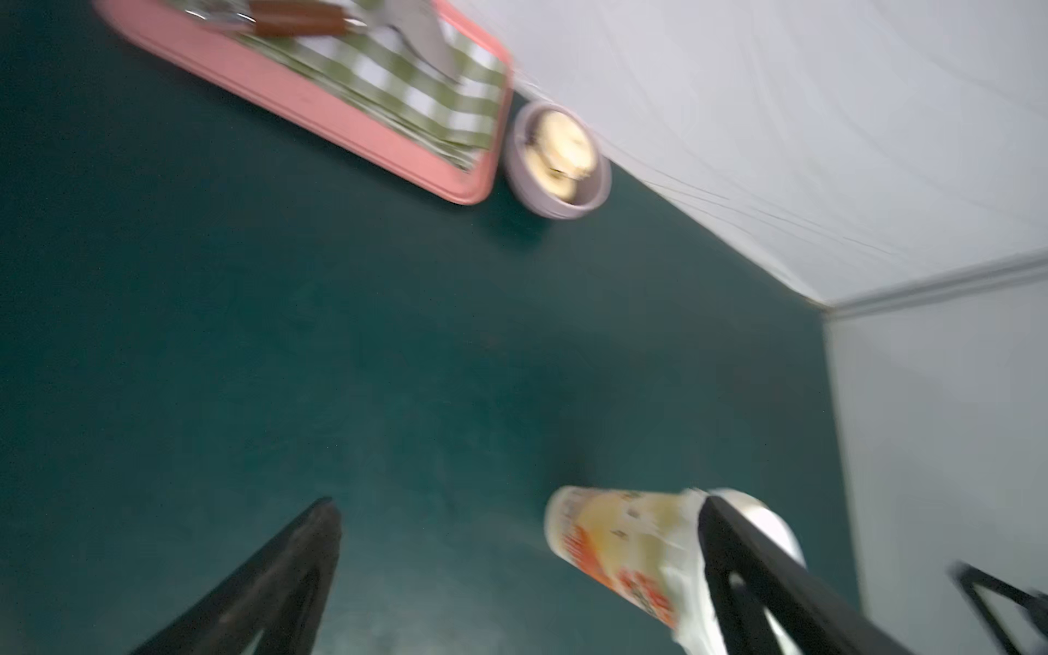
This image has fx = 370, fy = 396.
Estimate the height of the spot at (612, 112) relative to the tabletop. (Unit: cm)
roughly 5.5 centimeters

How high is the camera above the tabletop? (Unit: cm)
roughly 31.7 centimeters

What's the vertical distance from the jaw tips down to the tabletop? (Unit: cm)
roughly 22.4 centimeters

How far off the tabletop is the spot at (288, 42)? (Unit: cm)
roughly 2.2 centimeters

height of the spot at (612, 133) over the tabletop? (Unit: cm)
roughly 3.5 centimeters

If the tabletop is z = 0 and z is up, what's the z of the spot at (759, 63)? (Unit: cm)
roughly 18.1 centimeters

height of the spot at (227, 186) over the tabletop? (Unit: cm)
roughly 0.0 centimeters

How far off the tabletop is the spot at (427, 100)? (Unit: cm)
roughly 2.0 centimeters

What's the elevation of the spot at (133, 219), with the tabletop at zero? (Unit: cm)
roughly 0.0 centimeters

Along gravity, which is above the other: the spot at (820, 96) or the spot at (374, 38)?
the spot at (820, 96)

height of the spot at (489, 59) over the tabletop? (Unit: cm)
roughly 3.0 centimeters

